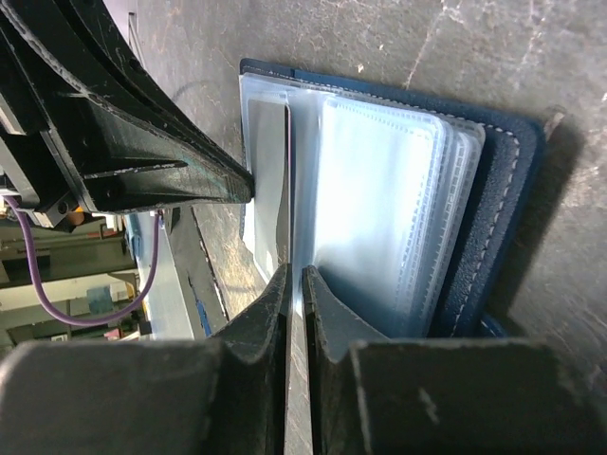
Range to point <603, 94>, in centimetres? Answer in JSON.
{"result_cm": 6.6}
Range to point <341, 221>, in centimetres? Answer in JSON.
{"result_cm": 12.5}
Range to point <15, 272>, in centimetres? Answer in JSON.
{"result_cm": 502.7}
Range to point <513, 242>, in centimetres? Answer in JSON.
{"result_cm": 8.4}
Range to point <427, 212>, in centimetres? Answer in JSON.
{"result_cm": 9.1}
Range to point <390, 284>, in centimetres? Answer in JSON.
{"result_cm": 10.6}
